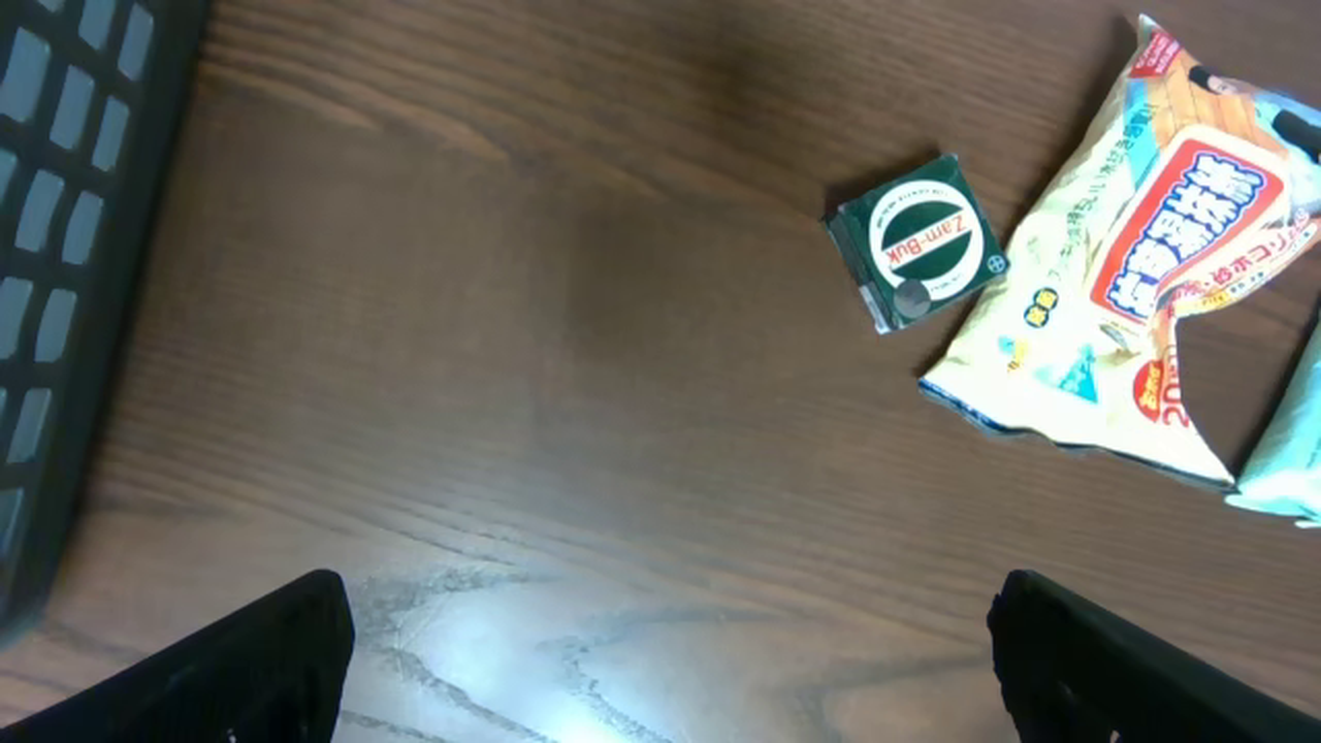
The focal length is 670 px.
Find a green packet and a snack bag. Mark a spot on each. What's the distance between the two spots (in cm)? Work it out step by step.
Green packet: pixel (915, 236), depth ≈ 30.6 cm
Snack bag: pixel (1171, 219), depth ≈ 28.5 cm
Gap in the image plane ≈ 10.3 cm
Depth gap = 30.6 - 28.5 = 2.1 cm
Total distance = √(gap in the image plane² + depth gap²) = √(10.3² + 2.1²) = 10.5 cm
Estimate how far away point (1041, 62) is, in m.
0.35
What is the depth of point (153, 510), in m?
0.28
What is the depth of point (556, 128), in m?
0.32
